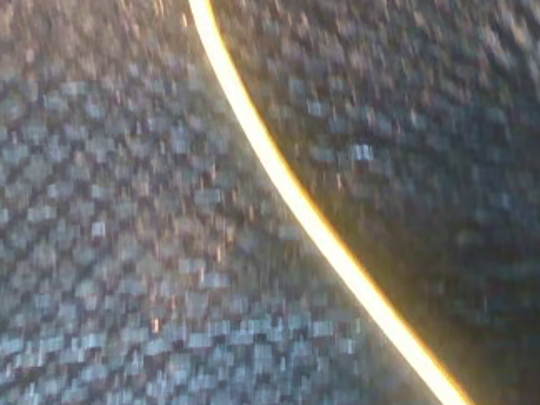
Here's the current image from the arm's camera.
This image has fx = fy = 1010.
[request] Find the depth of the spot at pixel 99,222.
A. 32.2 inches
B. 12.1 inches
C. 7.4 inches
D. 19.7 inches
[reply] B
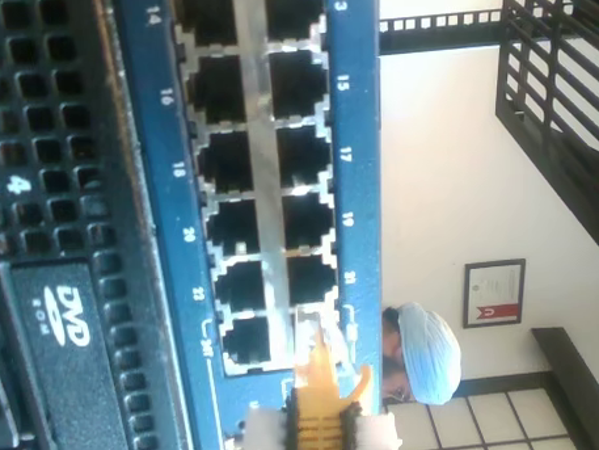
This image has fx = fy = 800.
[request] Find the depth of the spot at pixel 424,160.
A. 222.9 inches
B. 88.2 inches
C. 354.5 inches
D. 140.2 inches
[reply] D
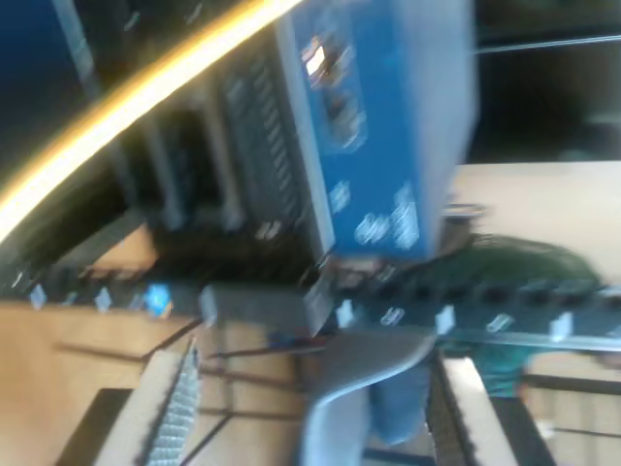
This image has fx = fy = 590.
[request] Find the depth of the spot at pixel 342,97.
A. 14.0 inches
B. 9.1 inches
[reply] B
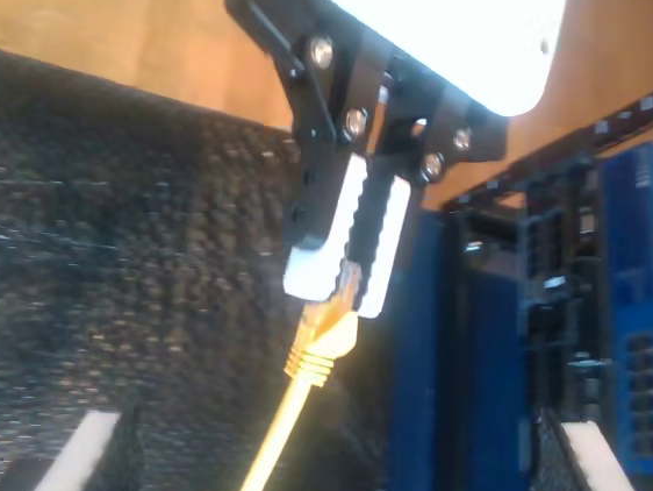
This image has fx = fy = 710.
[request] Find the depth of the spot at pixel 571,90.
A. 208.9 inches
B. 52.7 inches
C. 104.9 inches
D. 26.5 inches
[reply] B
